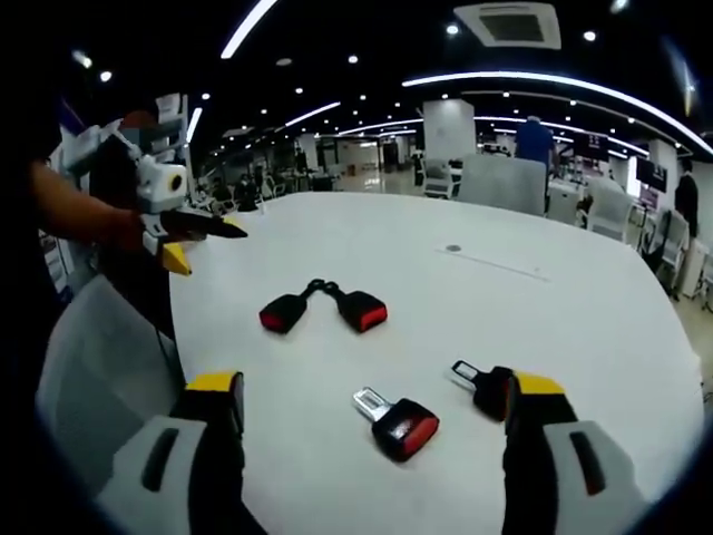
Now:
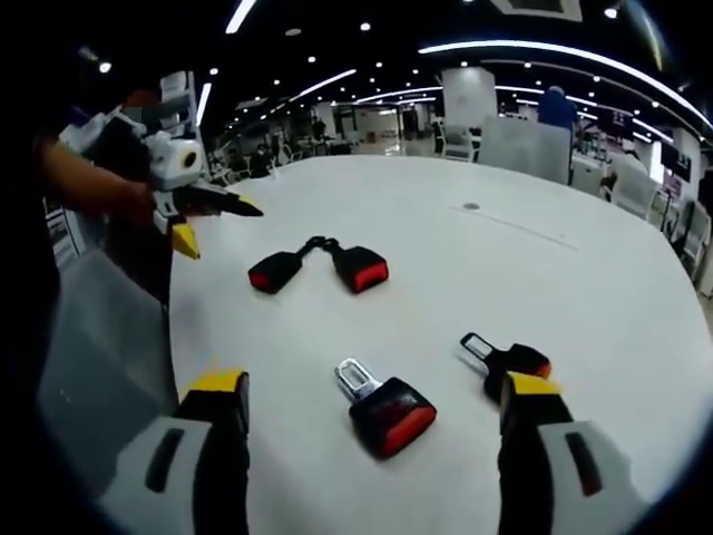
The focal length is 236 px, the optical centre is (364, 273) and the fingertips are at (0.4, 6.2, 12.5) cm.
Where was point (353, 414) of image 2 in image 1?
[373, 430]
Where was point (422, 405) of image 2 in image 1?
[430, 416]
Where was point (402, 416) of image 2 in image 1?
[414, 426]
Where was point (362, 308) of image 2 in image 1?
[366, 345]
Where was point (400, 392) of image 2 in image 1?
[410, 409]
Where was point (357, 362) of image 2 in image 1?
[370, 391]
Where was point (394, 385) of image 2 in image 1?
[405, 403]
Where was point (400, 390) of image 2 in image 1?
[410, 407]
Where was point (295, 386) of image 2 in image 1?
[319, 413]
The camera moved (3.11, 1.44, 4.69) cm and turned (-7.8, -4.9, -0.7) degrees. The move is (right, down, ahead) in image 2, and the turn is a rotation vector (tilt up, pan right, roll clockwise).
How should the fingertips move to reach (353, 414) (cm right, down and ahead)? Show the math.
Same point in image 1: (373, 430)
Lens distortion: too large to triangulate
Estimated depth ≈ 14.1 cm
Right of the camera ≈ -0.7 cm
Down from the camera ≈ 9.7 cm
Offset = (right, down, depth) - fingertips = (-0.7, 9.7, 14.1) - (0.4, 6.2, 12.5) = (-1.1, 3.5, 1.6) cm
Would the fingertips close on that exact spot? no
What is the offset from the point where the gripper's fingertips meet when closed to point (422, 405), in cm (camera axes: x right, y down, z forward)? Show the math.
Same point in image 1: (430, 416)
Lens distortion: too large to triangulate
Estimated depth ≈ 13.7 cm
Right of the camera ≈ 3.9 cm
Down from the camera ≈ 8.8 cm
Offset = (right, down, depth) - fingertips = (3.9, 8.8, 13.7) - (0.4, 6.2, 12.5) = (3.5, 2.6, 1.2) cm
Would the fingertips close on that exact spot? no
